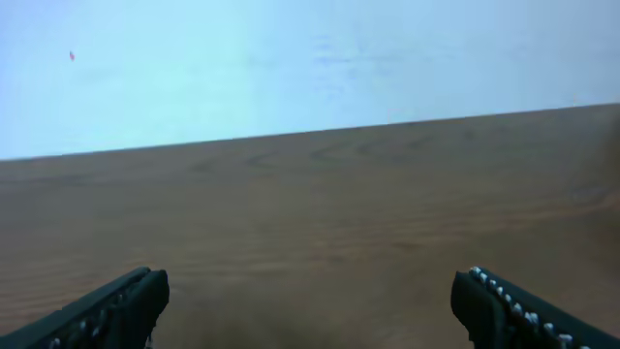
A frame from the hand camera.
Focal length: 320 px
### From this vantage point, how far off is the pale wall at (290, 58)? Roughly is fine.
56 cm

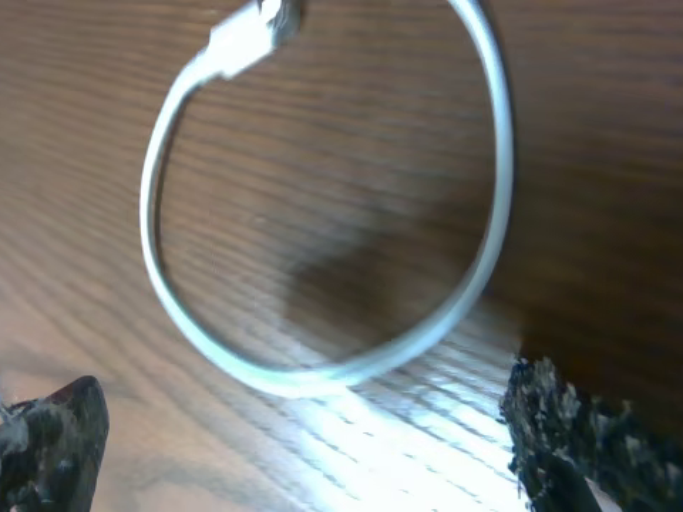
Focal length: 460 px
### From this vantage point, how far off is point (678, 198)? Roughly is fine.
9 cm

